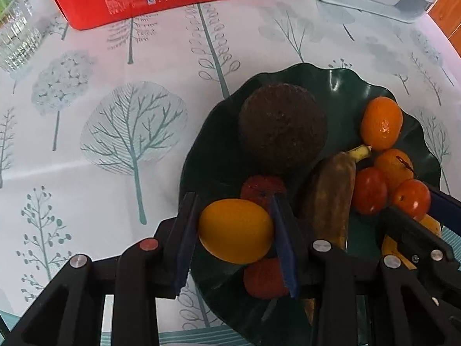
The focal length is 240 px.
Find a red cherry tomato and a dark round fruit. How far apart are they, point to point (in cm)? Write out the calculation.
Red cherry tomato: at (257, 189), depth ≈ 15.0 cm
Dark round fruit: at (283, 126), depth ≈ 14.1 cm
Difference across the image ≈ 4.2 cm
Depth difference = 15.0 - 14.1 = 0.9 cm
Total distance = √(difference across the image² + depth difference²) = √(4.2² + 0.9²) = 4.3 cm
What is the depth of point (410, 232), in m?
0.093
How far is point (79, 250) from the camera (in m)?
0.148
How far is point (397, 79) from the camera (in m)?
0.244
